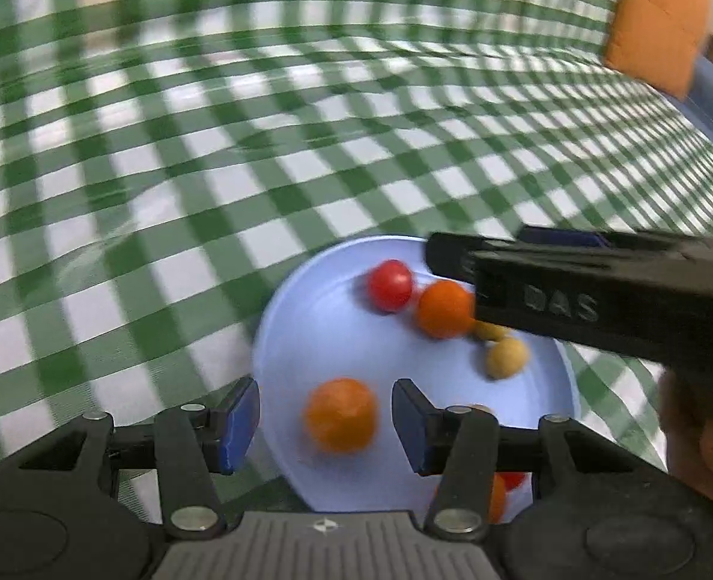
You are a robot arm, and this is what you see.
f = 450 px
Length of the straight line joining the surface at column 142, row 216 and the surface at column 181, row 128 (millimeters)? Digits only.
101
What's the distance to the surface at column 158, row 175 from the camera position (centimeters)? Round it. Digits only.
29
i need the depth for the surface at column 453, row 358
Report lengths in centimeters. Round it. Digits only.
28
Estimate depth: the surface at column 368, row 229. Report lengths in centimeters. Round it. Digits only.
31
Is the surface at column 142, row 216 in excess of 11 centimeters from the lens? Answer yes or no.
yes
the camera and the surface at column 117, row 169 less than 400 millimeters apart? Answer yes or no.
yes
